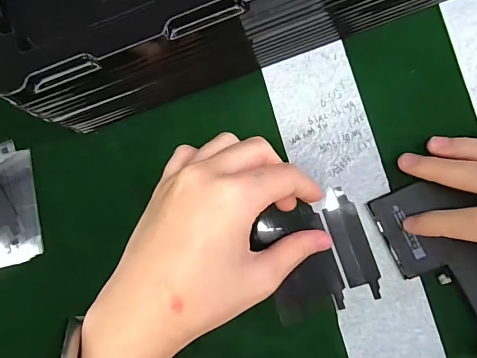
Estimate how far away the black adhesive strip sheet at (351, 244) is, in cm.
22.5
